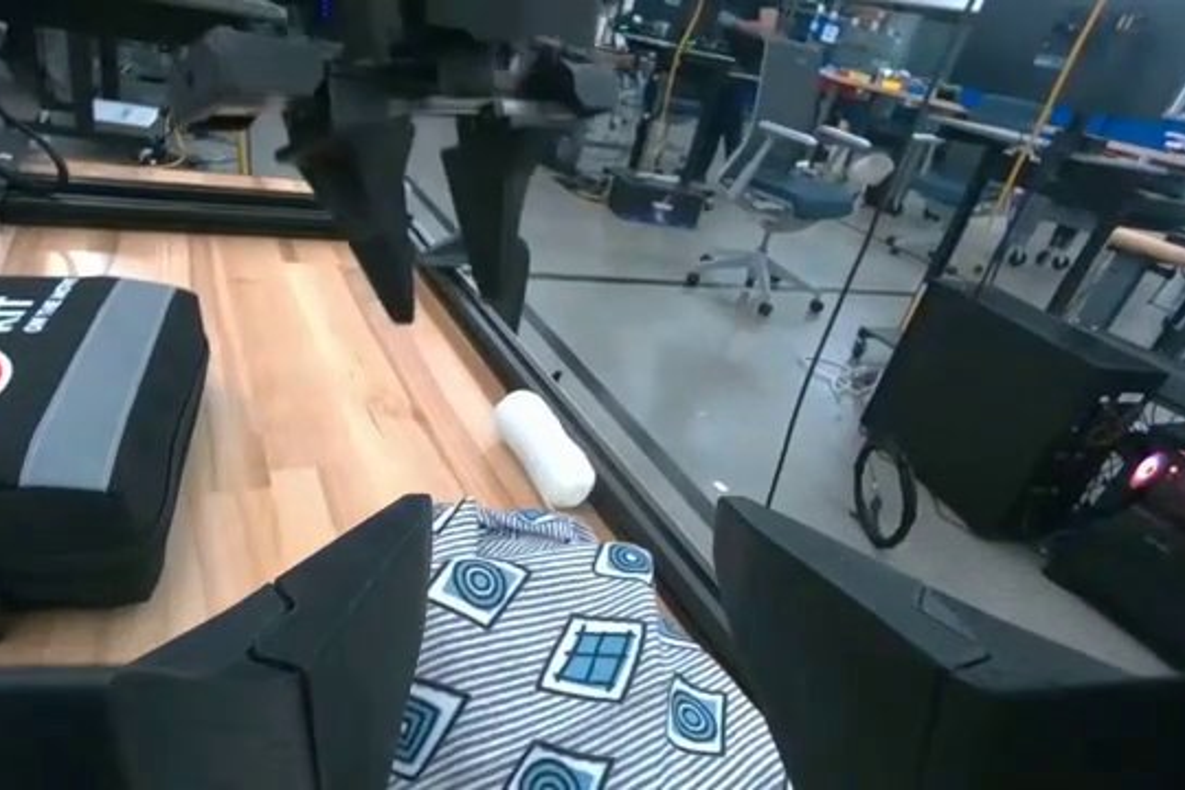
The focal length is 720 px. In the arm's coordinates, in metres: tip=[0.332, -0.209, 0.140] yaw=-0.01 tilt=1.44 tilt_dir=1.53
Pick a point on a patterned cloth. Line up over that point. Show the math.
Patterned cloth: at (571, 701)
Spot straight below the gripper: (523, 704)
Offset right in the image ≈ 0.010 m
Offset up in the image ≈ 0.003 m
Image right, in the arm's axes = (cos(yaw), sin(yaw)) = (cos(-0.01), sin(-0.01)) = (1.000, -0.010)
Image up, in the arm's axes = (-sin(yaw), cos(yaw)) = (0.010, 1.000)
Move = offset right * image right + offset up * image up = 0.010 * (1.000, -0.010) + 0.003 * (0.010, 1.000) = (0.010, 0.003) m
Target = tip + move = (0.332, -0.209) + (0.010, 0.003) = (0.342, -0.206) m
Distance to move = sqrt(0.010^2 + 0.003^2) = 0.010 m
Lined up before moving (within 0.02 m)? 0.010 < 0.02, so yes
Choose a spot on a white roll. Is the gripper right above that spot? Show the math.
White roll: at (560, 472)
Spot straight below the gripper: (523, 704)
Offset right in the image ≈ 0.040 m
Offset up in the image ≈ 0.209 m
Image right, in the arm's axes = (cos(yaw), sin(yaw)) = (cos(-0.01), sin(-0.01)) = (1.000, -0.010)
Image up, in the arm's axes = (-sin(yaw), cos(yaw)) = (0.010, 1.000)
Move = offset right * image right + offset up * image up = 0.040 * (1.000, -0.010) + 0.209 * (0.010, 1.000) = (0.042, 0.209) m
Target = tip + move = (0.332, -0.209) + (0.042, 0.209) = (0.374, 0.000) m
Distance to move = sqrt(0.042^2 + 0.209^2) = 0.213 m
Lined up (within 0.02 m)? 0.213 >= 0.02, so no
